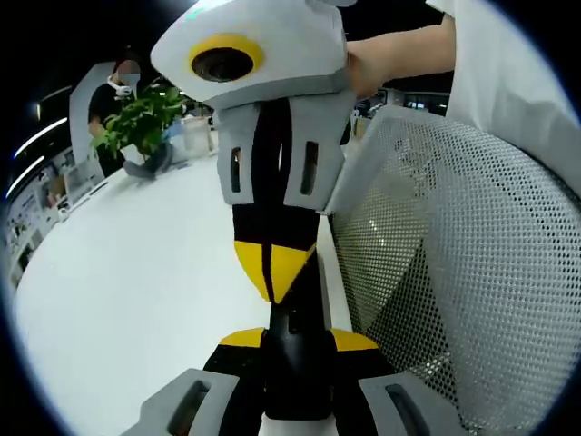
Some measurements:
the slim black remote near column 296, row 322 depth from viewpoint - 11.1 cm
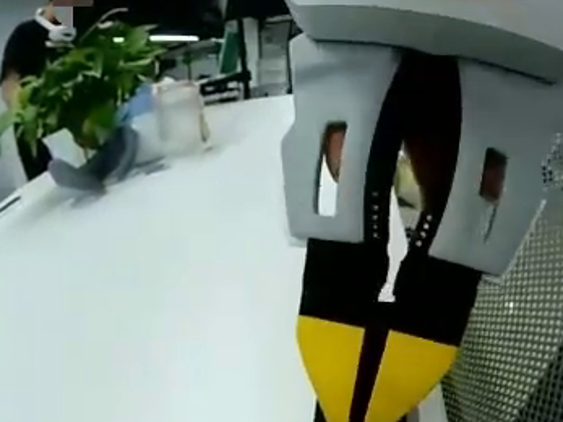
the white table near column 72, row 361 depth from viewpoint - 18.6 cm
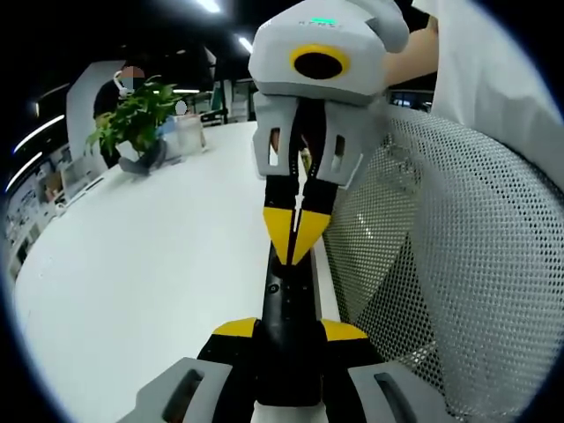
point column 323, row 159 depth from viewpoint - 11.1 cm
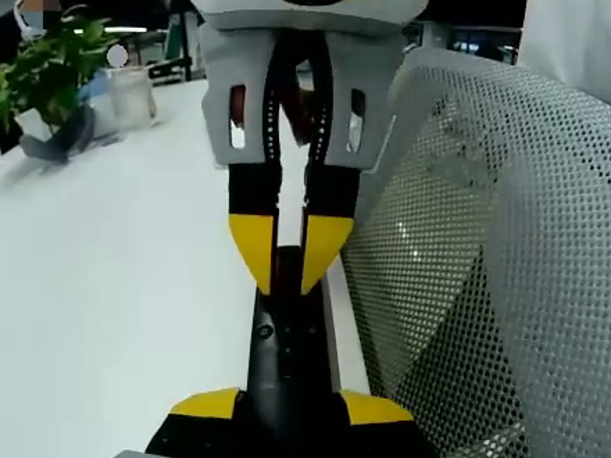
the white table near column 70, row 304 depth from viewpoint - 15.5 cm
